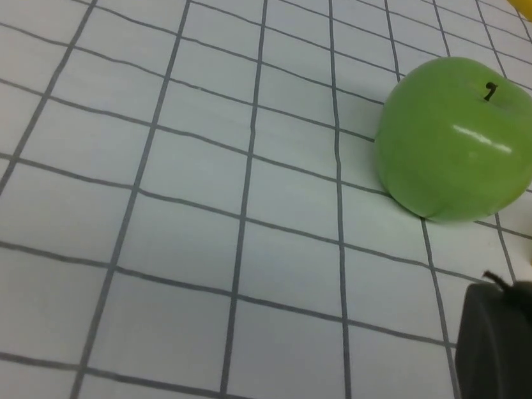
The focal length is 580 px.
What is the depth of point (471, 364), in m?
0.106
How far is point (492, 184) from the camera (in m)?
0.259
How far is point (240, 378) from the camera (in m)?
0.204
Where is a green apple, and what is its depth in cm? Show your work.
Position in the image: (460, 132)
Endpoints: (387, 99), (526, 188)
Size in the image = sqrt((526 - 387)**2 + (188 - 99)**2) = 165 px
Physical size ~ 7.6 cm
Distance from the camera = focal length * physical size / size in the image = 580 * 7.6 / 165 = 26.7 cm
